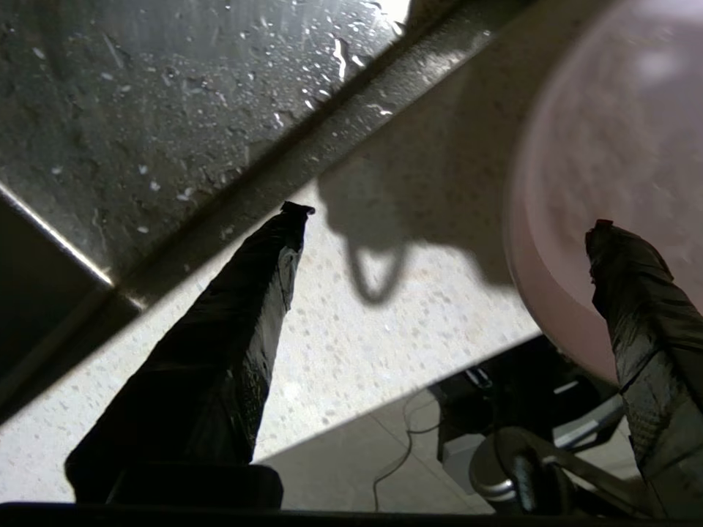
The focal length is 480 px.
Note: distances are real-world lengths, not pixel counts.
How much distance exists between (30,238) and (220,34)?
0.223 m

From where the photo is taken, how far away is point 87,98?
1.040 feet

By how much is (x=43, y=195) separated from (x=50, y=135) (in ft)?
0.163

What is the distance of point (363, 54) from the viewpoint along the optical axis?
26.4 cm

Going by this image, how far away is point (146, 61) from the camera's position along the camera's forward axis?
0.966 feet

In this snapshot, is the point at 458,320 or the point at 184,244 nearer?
the point at 458,320

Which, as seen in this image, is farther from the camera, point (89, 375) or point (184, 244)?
point (184, 244)

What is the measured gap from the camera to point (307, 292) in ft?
0.639

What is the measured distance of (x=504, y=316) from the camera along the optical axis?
0.177m

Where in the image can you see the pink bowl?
[695,184]

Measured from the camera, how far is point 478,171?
0.156m

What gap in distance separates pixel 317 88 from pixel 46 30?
0.548 feet

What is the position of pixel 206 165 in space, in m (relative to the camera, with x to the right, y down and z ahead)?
(-0.093, -0.064, 0.321)

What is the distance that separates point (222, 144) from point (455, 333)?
0.202 meters

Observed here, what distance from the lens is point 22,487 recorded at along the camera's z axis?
0.959ft

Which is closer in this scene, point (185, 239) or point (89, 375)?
point (89, 375)

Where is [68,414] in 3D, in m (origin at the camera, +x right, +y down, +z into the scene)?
(-0.142, 0.077, 0.252)

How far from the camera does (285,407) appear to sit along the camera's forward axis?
0.228m
